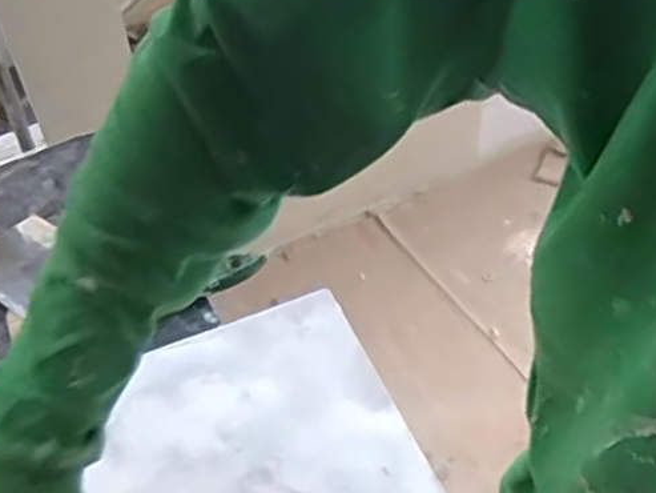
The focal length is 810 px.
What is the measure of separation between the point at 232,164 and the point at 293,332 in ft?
1.054

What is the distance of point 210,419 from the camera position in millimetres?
653

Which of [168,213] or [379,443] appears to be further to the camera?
[379,443]

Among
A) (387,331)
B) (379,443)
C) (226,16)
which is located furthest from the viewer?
(387,331)

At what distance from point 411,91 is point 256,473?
36.0cm

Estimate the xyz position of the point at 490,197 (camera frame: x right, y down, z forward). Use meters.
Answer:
(0.370, -0.111, 1.874)

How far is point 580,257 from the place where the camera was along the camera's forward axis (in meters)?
0.332

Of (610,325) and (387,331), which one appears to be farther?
(387,331)

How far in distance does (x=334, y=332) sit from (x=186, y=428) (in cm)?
15.0

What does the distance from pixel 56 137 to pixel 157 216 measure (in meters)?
2.206

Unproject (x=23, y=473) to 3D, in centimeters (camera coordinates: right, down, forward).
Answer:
(-13.8, 10.3, 36.3)

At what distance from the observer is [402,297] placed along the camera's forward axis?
1.847 meters

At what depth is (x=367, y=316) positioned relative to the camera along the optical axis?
182.8cm

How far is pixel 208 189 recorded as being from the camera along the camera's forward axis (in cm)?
41.1

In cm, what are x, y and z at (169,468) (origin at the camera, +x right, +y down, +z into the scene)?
(-12.2, 17.0, 62.1)

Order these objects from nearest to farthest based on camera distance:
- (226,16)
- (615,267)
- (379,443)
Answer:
(615,267)
(226,16)
(379,443)

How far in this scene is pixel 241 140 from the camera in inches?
15.89

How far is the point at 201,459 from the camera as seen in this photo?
62.9 cm

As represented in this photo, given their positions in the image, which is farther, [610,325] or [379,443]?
[379,443]

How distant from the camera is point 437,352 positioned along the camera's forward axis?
67.08 inches

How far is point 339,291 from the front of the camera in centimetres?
182.4

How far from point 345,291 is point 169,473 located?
1244mm

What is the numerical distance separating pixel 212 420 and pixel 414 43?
0.400 metres
